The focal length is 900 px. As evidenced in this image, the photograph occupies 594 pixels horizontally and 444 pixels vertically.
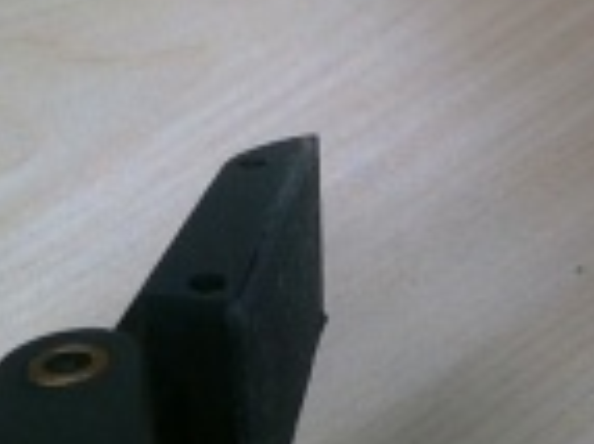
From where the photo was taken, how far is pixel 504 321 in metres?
0.136

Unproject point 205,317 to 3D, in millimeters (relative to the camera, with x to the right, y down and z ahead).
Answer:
(-7, 7, 73)

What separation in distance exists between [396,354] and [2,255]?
62 millimetres

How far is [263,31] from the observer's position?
6.40 inches

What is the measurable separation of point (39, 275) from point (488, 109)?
0.077 m

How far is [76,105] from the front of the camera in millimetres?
157

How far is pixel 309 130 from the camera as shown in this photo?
15.3 cm

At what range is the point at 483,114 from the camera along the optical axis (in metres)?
0.153

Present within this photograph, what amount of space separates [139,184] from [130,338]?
80 mm

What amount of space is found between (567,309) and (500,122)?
0.035 m

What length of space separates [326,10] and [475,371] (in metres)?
0.071

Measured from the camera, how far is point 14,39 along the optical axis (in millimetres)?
164

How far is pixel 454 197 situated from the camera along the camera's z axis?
5.76 inches

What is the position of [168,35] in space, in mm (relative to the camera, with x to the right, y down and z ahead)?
(-22, -33, 163)

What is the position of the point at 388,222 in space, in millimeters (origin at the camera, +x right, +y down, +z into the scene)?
(15, 0, 145)

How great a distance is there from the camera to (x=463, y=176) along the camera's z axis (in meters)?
0.148

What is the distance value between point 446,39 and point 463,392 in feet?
0.212

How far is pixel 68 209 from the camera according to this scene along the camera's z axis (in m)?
0.149
